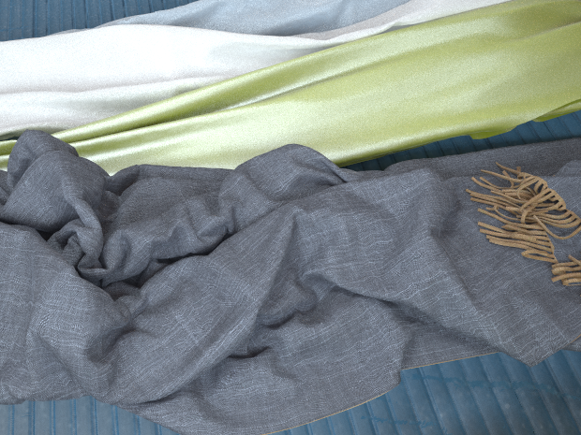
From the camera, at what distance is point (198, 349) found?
1.01m

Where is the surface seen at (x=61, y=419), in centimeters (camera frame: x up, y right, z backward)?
(-26, -29, -109)

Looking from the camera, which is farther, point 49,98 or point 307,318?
point 49,98

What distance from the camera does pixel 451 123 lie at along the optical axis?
1.28 metres

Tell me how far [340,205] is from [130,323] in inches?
12.3

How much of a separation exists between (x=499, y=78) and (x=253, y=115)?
400mm

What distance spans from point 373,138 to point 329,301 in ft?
1.02

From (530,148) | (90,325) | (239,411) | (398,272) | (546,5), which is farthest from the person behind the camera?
(546,5)

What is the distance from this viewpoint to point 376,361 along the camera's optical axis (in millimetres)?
1046

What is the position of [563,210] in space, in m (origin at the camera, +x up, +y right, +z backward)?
(0.01, 0.37, -1.17)

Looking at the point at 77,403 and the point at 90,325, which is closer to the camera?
the point at 90,325

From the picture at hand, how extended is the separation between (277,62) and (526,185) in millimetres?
494

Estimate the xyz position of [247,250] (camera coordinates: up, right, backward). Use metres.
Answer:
(-0.04, -0.06, -1.07)

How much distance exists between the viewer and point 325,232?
3.60 ft

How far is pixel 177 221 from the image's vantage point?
42.2 inches

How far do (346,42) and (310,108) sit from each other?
179 millimetres

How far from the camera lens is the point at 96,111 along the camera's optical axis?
1388 millimetres

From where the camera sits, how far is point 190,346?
39.8 inches

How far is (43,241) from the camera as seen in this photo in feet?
3.32

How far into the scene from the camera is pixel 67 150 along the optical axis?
1.12 m

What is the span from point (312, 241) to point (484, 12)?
590 millimetres

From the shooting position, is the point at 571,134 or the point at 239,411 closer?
the point at 239,411

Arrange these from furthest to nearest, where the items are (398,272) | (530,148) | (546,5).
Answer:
(546,5)
(530,148)
(398,272)
